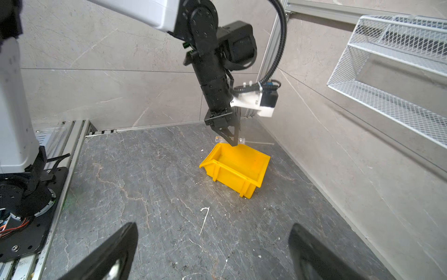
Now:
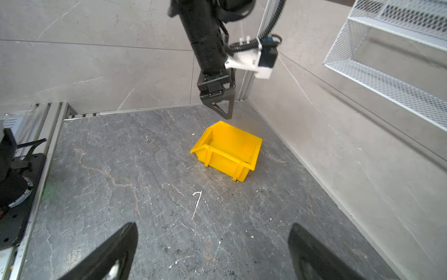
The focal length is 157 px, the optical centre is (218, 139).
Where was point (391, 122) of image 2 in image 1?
[401, 141]
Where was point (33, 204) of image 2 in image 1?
[55, 214]
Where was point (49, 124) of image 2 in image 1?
[72, 140]
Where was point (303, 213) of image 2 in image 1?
[313, 234]
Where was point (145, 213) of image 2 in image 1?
[155, 227]
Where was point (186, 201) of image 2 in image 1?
[193, 217]
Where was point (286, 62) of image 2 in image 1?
[292, 81]
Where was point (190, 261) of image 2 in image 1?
[196, 278]
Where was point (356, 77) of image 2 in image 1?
[360, 98]
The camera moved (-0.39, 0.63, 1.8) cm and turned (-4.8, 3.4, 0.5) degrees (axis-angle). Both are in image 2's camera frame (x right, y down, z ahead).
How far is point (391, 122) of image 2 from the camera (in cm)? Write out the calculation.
Same point in image 1: (401, 141)
Lens distortion: small
With the camera's turn undone = (401, 141) rotated by (4.8, -3.4, -0.5) degrees = (381, 127)
Disparity in x = 381 − 391 = -10 px
Pixels from centre = 381 − 218 = 163 px
Depth = (focal length × move right − pixels from centre × move ahead) ÷ disparity = (157 × (-0.39) − 163 × 1.8) ÷ (-10) = (-61.23 − 293.4) ÷ (-10) = -354.63 ÷ (-10) = 35.5 cm
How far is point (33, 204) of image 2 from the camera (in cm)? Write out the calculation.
Same point in image 1: (55, 214)
Lens distortion: small, but non-square pixels can throw off triangulation
Estimated depth ≈ 32.3 cm
